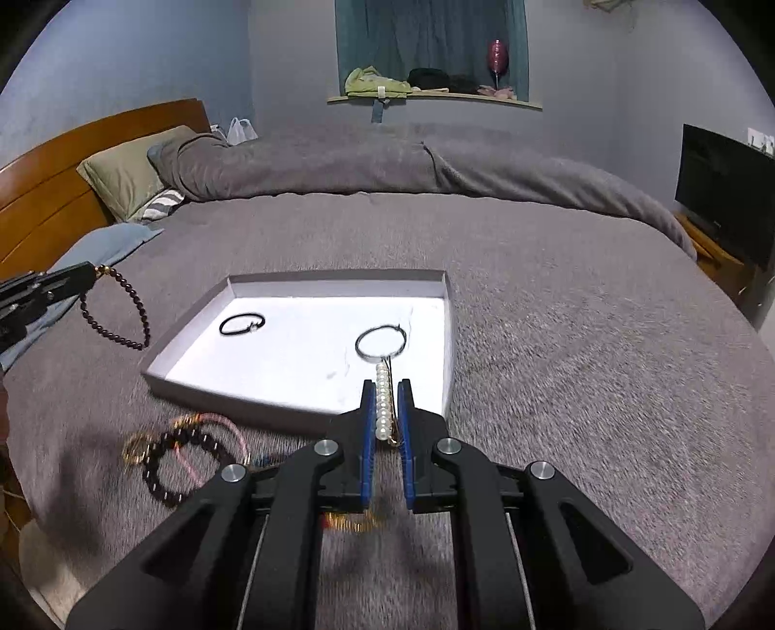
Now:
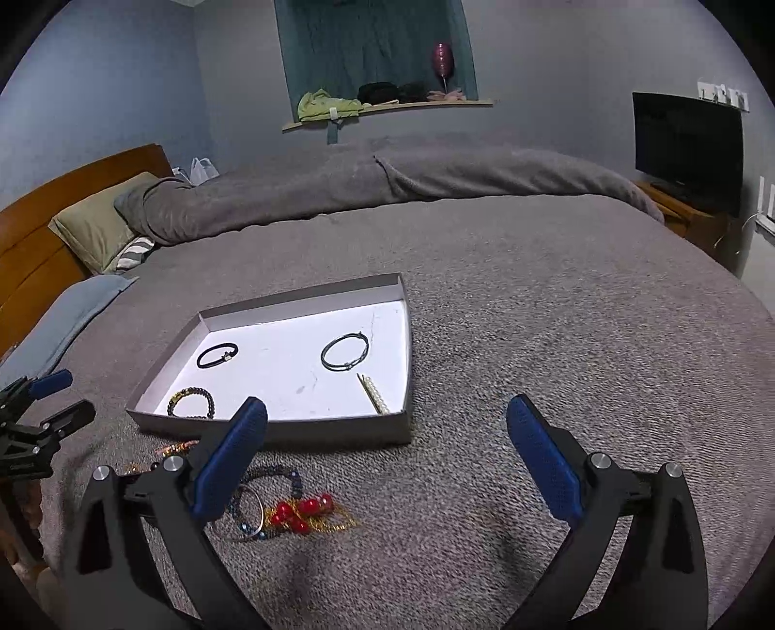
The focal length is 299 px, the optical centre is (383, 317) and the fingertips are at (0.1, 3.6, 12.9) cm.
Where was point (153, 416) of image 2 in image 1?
[168, 381]
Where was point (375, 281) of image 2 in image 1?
[418, 274]
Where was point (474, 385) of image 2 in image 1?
[509, 399]
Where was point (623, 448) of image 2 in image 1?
[634, 483]
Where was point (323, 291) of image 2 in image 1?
[362, 276]
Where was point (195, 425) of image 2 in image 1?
[211, 397]
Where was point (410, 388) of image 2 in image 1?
[449, 392]
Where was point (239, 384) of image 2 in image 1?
[263, 359]
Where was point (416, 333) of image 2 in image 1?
[456, 335]
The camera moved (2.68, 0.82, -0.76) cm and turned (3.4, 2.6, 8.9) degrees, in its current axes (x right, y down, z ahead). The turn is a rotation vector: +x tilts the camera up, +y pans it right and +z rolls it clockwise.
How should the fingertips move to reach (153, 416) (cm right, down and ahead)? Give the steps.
Match in image 1: (168, 381)
Lens distortion: too large to triangulate
Depth by eye ≈ 20.3 cm
Right of the camera ≈ -21.3 cm
Down from the camera ≈ 9.1 cm
Offset = (right, down, depth) - fingertips = (-21.3, 9.1, 20.3) - (0.1, 3.6, 12.9) = (-21.4, 5.5, 7.4) cm
Would the fingertips close on that exact spot? no
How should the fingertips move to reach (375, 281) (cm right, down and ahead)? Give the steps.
Match in image 1: (418, 274)
Lens distortion: small
With the camera's turn undone = (418, 274) rotated by (-3.4, -2.6, -8.9) degrees = (399, 288)
Parallax in x = 399 - 375 = 24 px
Pixels from centre = 399 - 383 = 16 px
Depth = (focal length · move right - pixels from centre · move ahead) / parallax = (299 · 2.68 - 16 · (-0.76)) / 24 = (801.32 - (-12.16)) / 24 = 813.48 / 24 = 33.9 cm
Right of the camera = (x - centre x) · depth / focal length = (375 - 383) · 33.9 / 299 = -0.9 cm
Down from the camera = (y - centre y) · depth / focal length = (281 - 317) · 33.9 / 299 = -4.1 cm
Offset = (right, down, depth) - fingertips = (-0.9, -4.1, 33.9) - (0.1, 3.6, 12.9) = (-1.0, -7.7, 21.0) cm
Would the fingertips close on that exact spot? no
